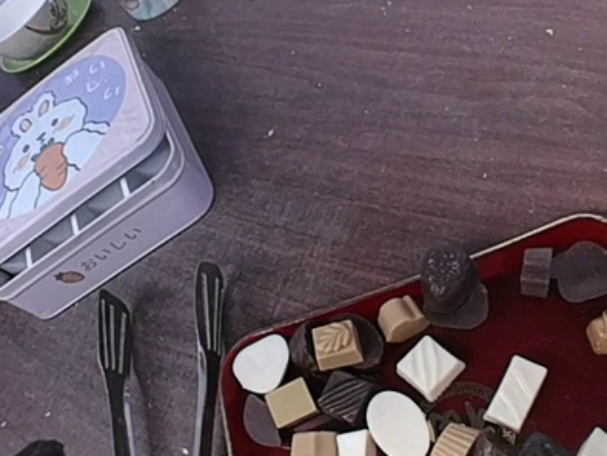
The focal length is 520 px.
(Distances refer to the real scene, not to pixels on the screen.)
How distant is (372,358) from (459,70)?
0.215 m

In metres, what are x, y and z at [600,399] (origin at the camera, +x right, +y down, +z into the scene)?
(0.151, 0.089, 0.229)

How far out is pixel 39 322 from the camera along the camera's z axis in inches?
14.74

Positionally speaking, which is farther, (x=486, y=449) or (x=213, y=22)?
(x=213, y=22)

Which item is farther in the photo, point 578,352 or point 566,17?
point 566,17

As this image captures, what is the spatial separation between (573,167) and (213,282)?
232 millimetres

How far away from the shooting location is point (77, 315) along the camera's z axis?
36.6 centimetres

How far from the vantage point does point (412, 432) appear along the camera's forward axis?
0.241 metres

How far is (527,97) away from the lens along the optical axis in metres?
0.324

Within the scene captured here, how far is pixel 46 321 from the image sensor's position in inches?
14.67

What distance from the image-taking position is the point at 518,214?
29.2cm

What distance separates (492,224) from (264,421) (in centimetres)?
17.1

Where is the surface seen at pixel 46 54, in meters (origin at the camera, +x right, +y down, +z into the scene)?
(-0.300, -0.200, 0.537)

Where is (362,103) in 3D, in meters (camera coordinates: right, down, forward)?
(0.043, -0.089, 0.367)

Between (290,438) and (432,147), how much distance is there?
0.200 meters

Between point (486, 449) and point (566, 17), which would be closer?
point (486, 449)

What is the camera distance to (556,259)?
254 mm

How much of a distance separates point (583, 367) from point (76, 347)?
330 mm

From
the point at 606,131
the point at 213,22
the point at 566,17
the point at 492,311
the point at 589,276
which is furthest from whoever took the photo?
the point at 213,22

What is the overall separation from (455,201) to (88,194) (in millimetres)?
236

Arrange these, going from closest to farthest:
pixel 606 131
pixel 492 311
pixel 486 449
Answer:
pixel 486 449 → pixel 492 311 → pixel 606 131

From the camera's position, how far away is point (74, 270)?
1.140 ft

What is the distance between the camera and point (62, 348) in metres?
0.356
